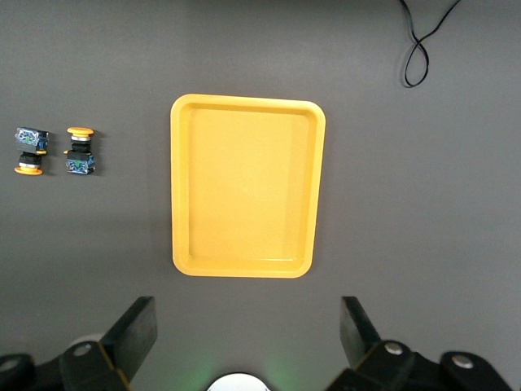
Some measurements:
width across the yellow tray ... 27 centimeters
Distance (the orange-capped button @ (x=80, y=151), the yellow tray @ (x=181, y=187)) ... 18 centimeters
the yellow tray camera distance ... 57 centimeters
